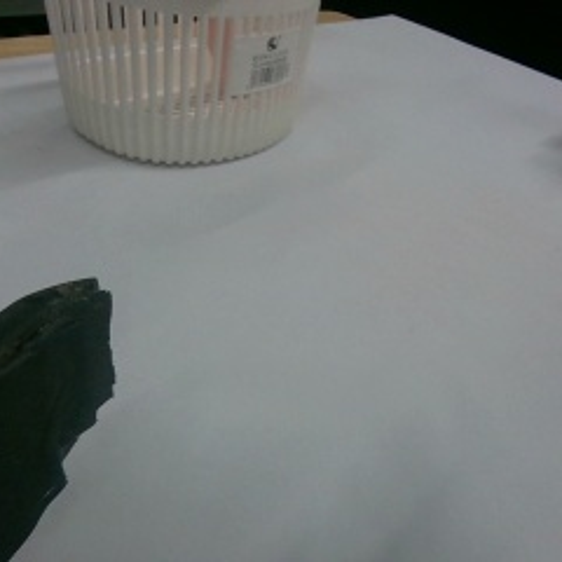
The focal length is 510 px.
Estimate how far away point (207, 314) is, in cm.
21.0
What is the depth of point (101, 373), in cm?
8.6
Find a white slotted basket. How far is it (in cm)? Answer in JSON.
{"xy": [179, 69], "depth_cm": 25.4}
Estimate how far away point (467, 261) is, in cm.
27.1
